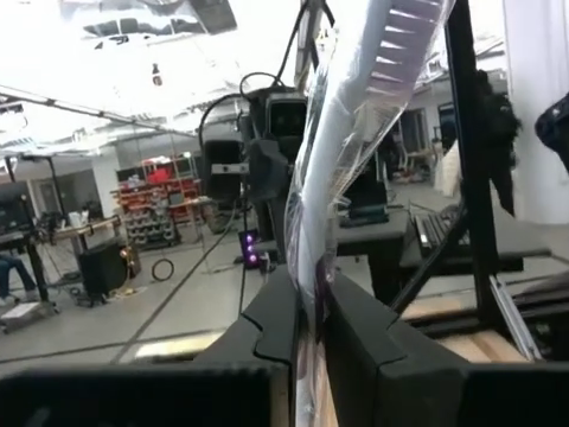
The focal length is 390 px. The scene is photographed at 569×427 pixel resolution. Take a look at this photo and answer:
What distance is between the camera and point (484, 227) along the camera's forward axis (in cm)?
71.3

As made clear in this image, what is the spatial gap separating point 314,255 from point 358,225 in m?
1.242

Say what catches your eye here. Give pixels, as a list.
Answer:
- clear plastic wrapper [357,107]

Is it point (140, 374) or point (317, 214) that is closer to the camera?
point (140, 374)

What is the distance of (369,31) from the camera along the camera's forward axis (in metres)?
0.081

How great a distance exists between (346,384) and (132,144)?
5370 millimetres

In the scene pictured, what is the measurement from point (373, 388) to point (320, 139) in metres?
0.053

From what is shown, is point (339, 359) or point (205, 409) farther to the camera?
point (339, 359)

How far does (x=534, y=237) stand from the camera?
1.083 metres

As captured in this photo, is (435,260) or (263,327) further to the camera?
(435,260)

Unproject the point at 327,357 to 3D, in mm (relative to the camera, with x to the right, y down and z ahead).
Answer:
(10, 34, 90)

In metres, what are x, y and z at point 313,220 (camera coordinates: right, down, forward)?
(0.007, 0.002, 0.091)

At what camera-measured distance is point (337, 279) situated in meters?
0.096

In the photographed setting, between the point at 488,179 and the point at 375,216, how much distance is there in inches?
26.75

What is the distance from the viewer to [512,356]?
69.2cm

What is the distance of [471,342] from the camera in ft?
2.452

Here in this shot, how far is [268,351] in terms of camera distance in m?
0.061

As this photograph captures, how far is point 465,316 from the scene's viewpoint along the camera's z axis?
80.6 cm
